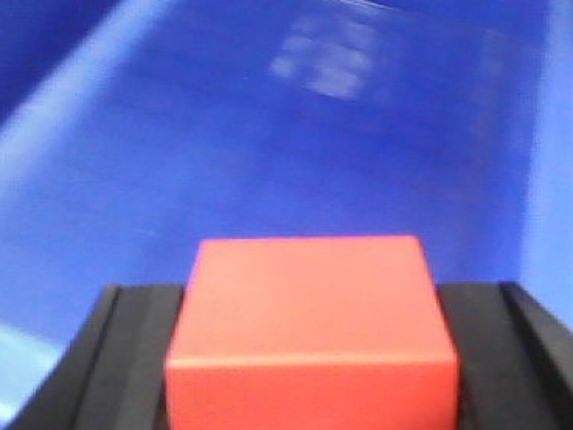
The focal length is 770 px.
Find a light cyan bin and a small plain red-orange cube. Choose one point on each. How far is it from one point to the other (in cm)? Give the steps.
Light cyan bin: at (128, 22), depth ≈ 57.7 cm
Small plain red-orange cube: at (314, 359), depth ≈ 8.9 cm
Offset in the image plane ≈ 17.1 cm
Depth offset = 57.7 - 8.9 = 48.8 cm
Straight-line distance = √(offset in the image plane² + depth offset²) = √(17.1² + 48.8²) = 51.7 cm
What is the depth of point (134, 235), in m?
0.44
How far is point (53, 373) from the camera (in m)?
0.09
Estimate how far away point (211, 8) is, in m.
0.60
